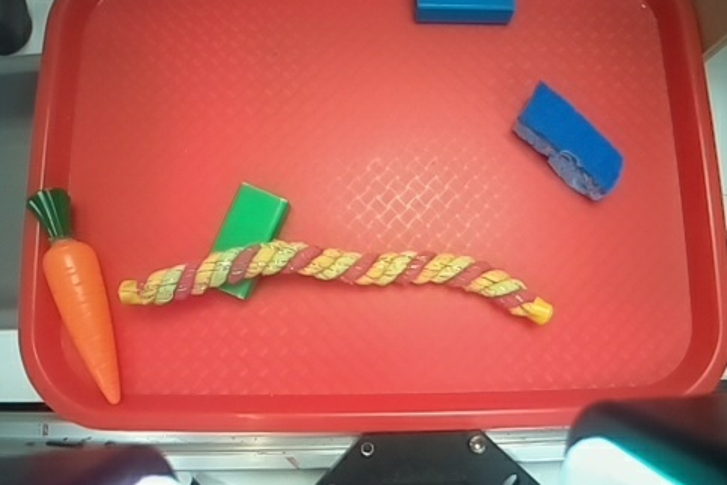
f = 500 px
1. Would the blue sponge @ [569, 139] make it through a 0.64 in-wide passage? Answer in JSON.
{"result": false}
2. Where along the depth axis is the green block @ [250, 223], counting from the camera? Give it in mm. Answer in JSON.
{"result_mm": 274}
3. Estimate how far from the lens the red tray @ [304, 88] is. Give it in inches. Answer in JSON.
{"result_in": 11.7}
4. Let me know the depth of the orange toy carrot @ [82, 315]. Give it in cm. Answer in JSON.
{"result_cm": 26.3}
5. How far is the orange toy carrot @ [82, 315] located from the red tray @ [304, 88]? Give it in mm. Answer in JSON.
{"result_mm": 181}
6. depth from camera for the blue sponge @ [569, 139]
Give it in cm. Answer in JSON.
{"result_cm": 28.1}
